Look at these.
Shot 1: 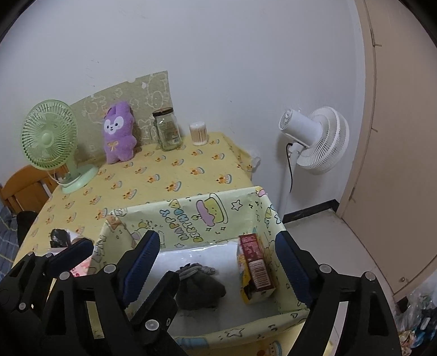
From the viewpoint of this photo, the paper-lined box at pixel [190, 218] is 205 mm away.
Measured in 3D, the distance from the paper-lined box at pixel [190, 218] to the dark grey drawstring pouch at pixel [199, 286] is 82 mm.
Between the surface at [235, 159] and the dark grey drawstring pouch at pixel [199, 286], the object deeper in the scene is the surface at [235, 159].
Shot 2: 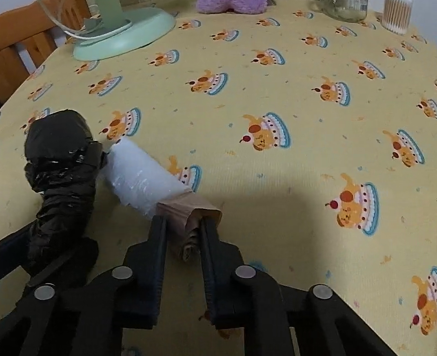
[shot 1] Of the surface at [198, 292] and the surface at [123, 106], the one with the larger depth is the surface at [123, 106].
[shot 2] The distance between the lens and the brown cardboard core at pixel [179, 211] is 119 mm.
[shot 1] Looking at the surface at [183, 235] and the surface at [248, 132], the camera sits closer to the surface at [183, 235].
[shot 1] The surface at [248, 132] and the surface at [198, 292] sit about 673 mm from each other.
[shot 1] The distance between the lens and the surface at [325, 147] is 524 mm.
